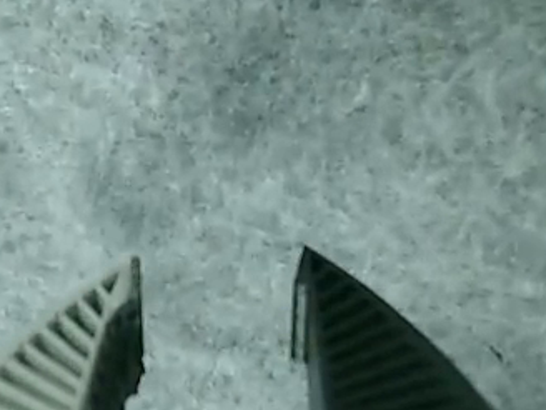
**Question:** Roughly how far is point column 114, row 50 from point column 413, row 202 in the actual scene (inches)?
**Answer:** approx 2.9 in

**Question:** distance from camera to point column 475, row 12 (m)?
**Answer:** Close to 0.158 m.

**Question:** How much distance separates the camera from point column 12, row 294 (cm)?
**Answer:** Its depth is about 16.7 cm.

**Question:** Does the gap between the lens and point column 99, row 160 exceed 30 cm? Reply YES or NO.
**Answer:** NO

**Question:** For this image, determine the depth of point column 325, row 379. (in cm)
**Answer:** Roughly 10.7 cm from the viewpoint.

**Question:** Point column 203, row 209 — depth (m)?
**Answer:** 0.165 m.

